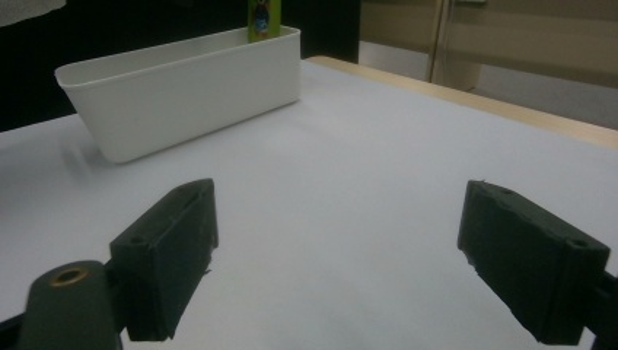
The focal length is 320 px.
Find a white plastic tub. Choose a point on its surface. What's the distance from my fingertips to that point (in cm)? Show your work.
Where the fingertips would meet: pixel (333, 193), depth ~ 11.2 cm
White plastic tub: pixel (155, 95), depth ~ 33.4 cm
Ahead = object depth - fingertip depth = 33.4 - 11.2 = 22.2 cm
Right of the fingertips ~ -17.1 cm
Down from the fingertips ~ -9.0 cm
Straight-line distance = sqrt(ahead**2 + right**2 + down**2) = sqrt(22.2**2 + (-17.1)**2 + (-9.0)**2) = 29.4 cm
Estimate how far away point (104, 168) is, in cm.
34.9
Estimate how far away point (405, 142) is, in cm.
35.5
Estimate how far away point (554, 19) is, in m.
1.31
